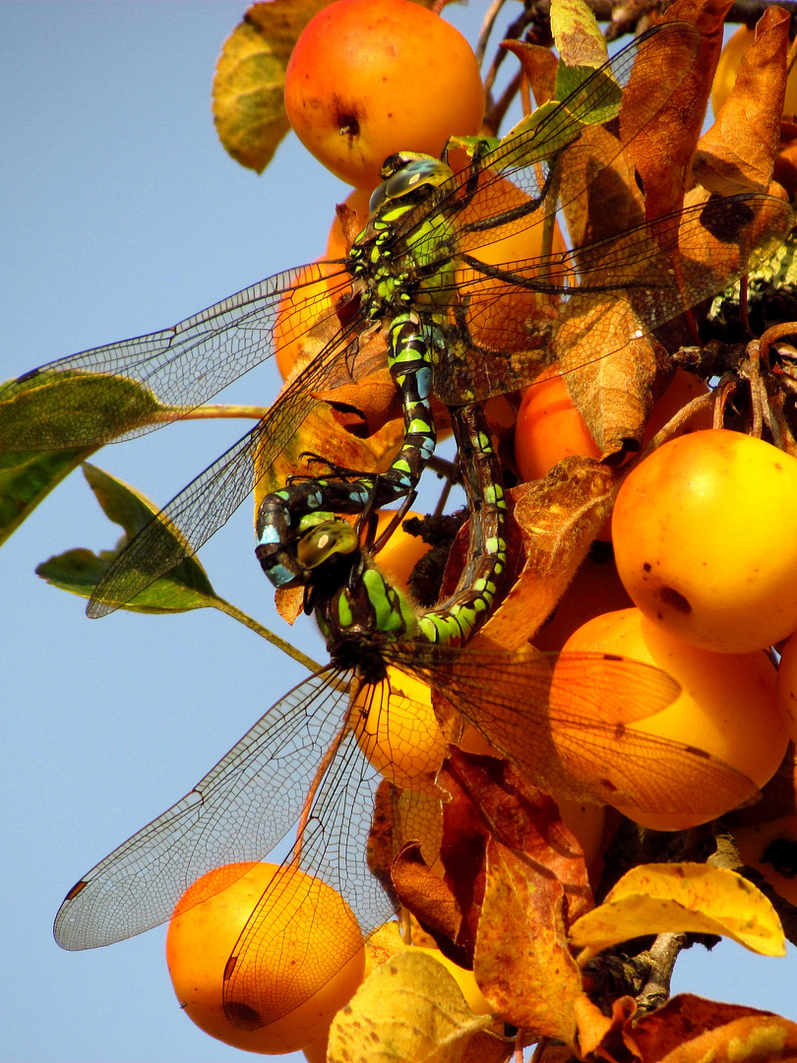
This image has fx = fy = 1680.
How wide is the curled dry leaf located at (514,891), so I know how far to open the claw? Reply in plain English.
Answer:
The real width of the curled dry leaf located at (514,891) is roughly 1.5 cm.
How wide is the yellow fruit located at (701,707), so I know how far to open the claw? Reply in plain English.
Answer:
The real width of the yellow fruit located at (701,707) is roughly 2.8 cm.
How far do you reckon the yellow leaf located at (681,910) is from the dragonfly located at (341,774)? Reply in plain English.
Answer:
The distance from the yellow leaf located at (681,910) to the dragonfly located at (341,774) is 5.9 cm.
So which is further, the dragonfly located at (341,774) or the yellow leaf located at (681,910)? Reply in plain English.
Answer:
Comparing the dragonfly located at (341,774) with the yellow leaf located at (681,910), the object at greater depth is the dragonfly.
